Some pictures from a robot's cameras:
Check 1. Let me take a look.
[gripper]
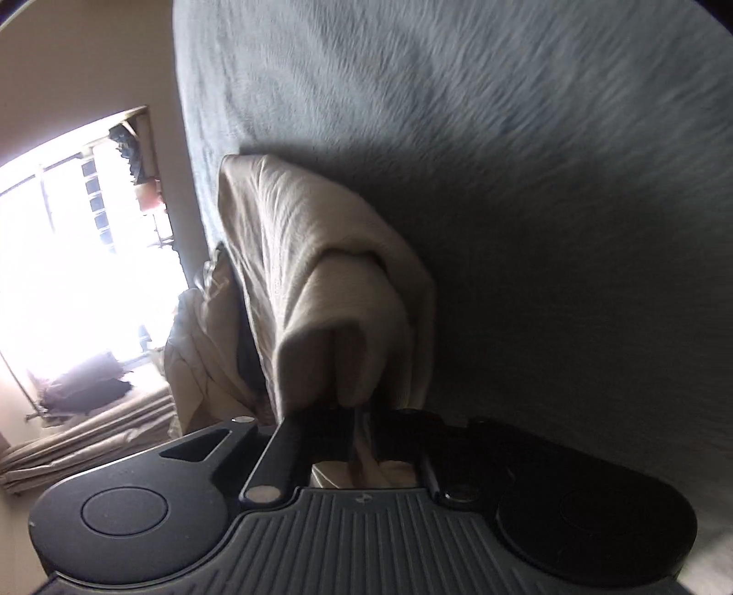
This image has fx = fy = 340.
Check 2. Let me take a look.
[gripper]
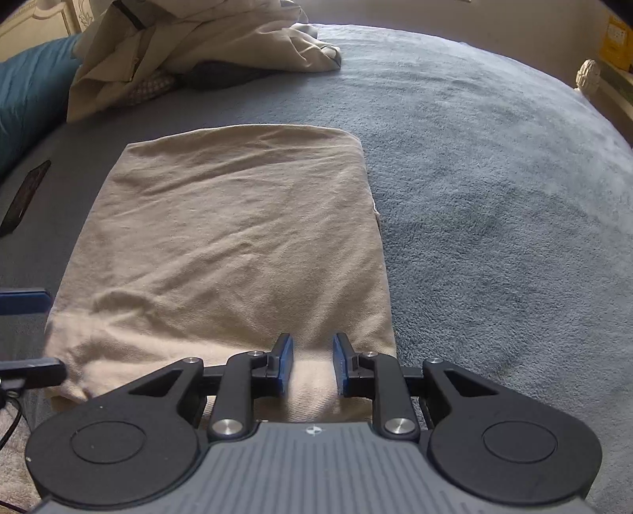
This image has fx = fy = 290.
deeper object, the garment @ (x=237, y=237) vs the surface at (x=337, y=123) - the surface at (x=337, y=123)
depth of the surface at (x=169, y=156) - 225 mm
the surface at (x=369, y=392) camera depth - 95 mm
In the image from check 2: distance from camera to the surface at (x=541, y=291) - 185 mm
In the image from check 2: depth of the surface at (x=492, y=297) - 185 mm
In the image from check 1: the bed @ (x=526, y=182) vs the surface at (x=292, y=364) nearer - the bed @ (x=526, y=182)
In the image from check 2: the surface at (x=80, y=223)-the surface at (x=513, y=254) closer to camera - the surface at (x=513, y=254)
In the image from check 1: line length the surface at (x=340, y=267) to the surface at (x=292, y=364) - 28 mm
